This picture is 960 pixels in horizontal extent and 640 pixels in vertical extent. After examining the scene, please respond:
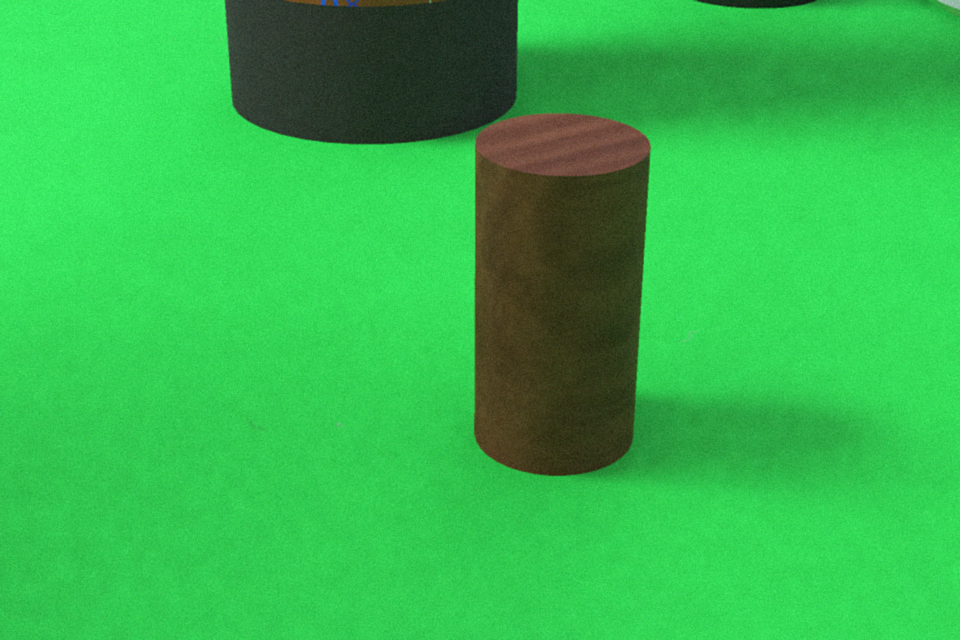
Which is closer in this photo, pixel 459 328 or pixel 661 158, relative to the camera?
pixel 459 328

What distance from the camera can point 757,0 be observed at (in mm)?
553

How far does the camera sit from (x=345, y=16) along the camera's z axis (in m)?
0.413

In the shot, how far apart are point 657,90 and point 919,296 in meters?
0.150

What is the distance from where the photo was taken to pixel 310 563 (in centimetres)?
25.5

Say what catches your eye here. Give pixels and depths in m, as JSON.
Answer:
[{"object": "cylinder", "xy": [558, 290], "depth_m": 0.262}]

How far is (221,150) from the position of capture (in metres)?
0.425

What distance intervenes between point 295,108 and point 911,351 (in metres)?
0.192

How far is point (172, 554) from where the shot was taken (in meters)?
0.257

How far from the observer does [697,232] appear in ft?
1.237

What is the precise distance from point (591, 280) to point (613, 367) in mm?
20

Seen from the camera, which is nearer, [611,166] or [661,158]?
[611,166]

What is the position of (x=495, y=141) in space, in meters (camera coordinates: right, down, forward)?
(0.003, -0.031, 0.266)

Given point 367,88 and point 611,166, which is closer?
point 611,166

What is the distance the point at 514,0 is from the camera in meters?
0.444

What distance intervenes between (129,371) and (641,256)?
0.113 metres

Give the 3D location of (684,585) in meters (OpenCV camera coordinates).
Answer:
(0.034, 0.044, 0.250)

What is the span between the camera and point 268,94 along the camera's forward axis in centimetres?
43.4
